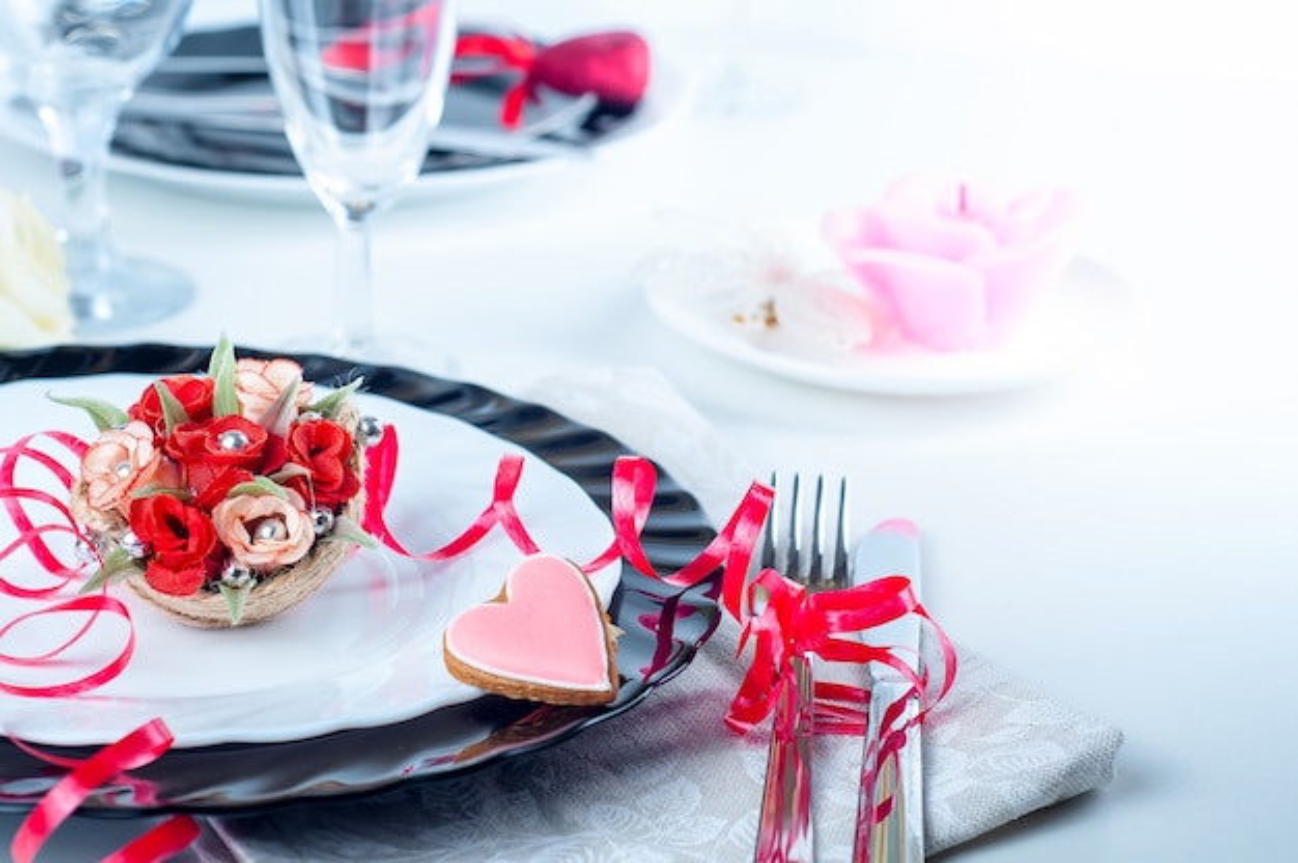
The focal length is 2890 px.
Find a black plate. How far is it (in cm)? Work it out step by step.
Pixel: (274, 146)
Endpoints: (125, 113), (627, 121)
Span in the image = √((627 - 125)² + (121 - 113)²) = 502 px
Physical span ≈ 20.9 cm
Depth = focal length × physical span / span in the image = 2890 × 20.9 / 502 = 120.3 cm
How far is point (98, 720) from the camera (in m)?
0.781
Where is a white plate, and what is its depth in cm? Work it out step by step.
Pixel: (896, 372)
Endpoints: (656, 314), (1099, 343)
Span in the image = √((1099 - 656)² + (343 - 314)²) = 444 px
Physical span ≈ 16.6 cm
Depth = focal length × physical span / span in the image = 2890 × 16.6 / 444 = 108.0 cm
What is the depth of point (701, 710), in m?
0.837
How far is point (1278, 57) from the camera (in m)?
1.677
